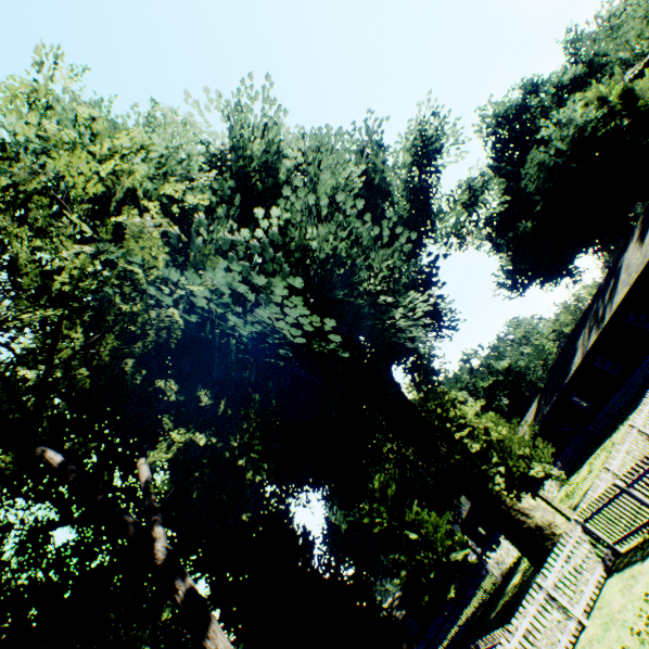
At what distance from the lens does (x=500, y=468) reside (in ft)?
45.0

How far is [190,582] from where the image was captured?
676 cm

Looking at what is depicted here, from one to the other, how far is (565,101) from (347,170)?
1453 inches

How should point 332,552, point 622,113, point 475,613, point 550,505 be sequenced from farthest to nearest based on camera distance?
point 332,552 > point 622,113 > point 475,613 > point 550,505

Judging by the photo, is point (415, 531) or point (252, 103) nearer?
point (252, 103)

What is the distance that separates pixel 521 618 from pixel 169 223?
14.8 metres

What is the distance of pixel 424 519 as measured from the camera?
4137 cm

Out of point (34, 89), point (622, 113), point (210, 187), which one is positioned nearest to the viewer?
point (34, 89)

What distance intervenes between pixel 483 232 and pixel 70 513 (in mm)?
53762

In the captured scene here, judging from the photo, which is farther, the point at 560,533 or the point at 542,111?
the point at 542,111

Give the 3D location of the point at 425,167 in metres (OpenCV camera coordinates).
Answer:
(8.60, -13.34, 29.63)

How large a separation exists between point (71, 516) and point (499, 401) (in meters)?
58.2

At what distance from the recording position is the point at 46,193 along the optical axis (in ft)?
27.8

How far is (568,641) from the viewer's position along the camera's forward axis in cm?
901

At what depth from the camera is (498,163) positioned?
4368 cm

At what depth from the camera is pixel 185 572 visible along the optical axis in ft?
22.6

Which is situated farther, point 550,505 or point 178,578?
point 550,505

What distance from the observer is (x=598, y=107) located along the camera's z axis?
2990cm

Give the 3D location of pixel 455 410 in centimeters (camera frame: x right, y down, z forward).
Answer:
(578, 381, 1548)

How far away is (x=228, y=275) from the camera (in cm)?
1055

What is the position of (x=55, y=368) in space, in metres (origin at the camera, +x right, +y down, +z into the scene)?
(-5.81, 0.94, 7.41)

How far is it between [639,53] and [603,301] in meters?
26.9

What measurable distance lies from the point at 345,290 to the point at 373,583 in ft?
65.2
